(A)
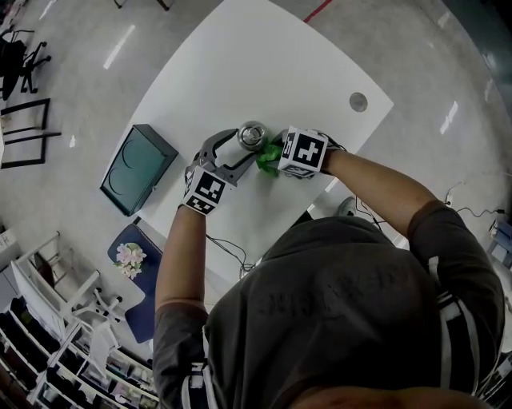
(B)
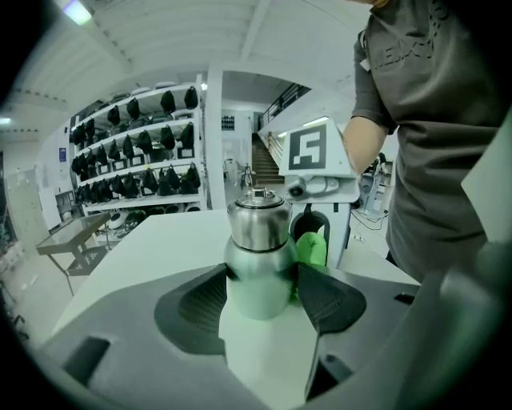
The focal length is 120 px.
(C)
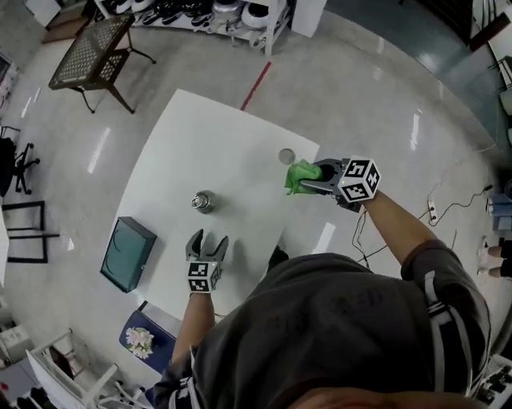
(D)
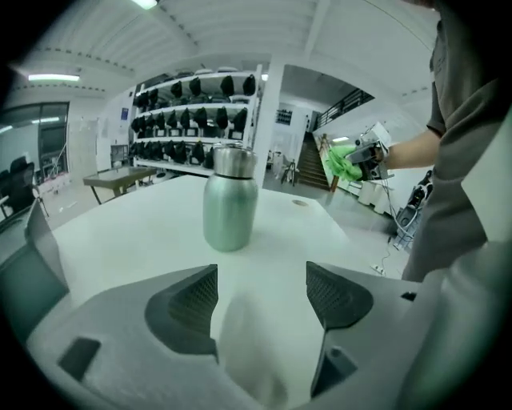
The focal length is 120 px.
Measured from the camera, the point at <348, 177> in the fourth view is 10.4 inches away.
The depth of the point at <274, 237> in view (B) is 3.1 inches.
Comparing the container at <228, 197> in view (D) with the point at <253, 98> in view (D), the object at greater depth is the point at <253, 98> in view (D).
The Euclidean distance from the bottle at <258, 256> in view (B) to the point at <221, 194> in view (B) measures 74.3 inches.
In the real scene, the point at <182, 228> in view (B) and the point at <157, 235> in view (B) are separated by 3.0 inches, point to point.
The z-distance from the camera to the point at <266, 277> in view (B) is 3.1 inches.
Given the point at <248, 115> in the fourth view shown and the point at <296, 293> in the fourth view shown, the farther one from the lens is the point at <248, 115> in the fourth view shown.
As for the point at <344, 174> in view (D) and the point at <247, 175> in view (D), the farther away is the point at <344, 174> in view (D).
